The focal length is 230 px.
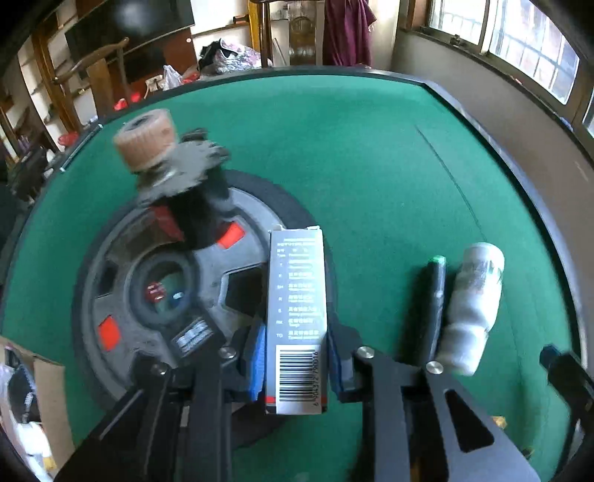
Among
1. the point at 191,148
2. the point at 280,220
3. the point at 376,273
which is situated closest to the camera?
the point at 191,148

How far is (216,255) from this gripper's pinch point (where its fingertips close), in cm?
6.4

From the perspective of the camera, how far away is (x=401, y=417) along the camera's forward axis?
0.045 m

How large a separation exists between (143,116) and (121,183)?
16.9cm

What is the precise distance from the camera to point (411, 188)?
17.7 cm

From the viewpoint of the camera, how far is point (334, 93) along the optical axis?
278 millimetres

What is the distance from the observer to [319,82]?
12.01 inches

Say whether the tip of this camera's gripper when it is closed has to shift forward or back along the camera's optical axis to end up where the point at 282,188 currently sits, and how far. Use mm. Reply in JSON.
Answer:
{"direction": "forward", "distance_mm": 47}

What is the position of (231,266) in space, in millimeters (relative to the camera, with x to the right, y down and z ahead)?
(-42, 11, 144)

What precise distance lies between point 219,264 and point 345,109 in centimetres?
24.5

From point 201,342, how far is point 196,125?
10.27 inches

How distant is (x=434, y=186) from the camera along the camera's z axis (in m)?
0.179

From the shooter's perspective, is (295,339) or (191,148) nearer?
(295,339)

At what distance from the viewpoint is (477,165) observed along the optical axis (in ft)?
0.660

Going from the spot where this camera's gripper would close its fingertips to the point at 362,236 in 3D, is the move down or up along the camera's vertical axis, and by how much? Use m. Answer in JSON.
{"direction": "up", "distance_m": 0.044}

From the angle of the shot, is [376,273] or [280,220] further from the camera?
[280,220]

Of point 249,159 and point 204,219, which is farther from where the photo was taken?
point 249,159

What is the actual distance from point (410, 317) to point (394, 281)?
25 millimetres

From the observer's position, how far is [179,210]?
0.395 feet

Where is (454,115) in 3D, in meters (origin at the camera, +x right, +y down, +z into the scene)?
(0.272, -0.231, 0.270)

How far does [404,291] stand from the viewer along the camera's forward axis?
13.3 cm

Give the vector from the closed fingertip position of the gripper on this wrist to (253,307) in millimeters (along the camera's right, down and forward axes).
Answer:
(-25, -1, 0)

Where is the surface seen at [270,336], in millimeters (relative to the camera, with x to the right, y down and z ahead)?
(-11, 38, 96)

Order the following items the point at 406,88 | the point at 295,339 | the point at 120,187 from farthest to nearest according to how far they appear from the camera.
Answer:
the point at 406,88 → the point at 120,187 → the point at 295,339

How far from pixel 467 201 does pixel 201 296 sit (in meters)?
0.240

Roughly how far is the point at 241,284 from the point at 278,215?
0.057 metres

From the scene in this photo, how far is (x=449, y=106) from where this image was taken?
0.283m
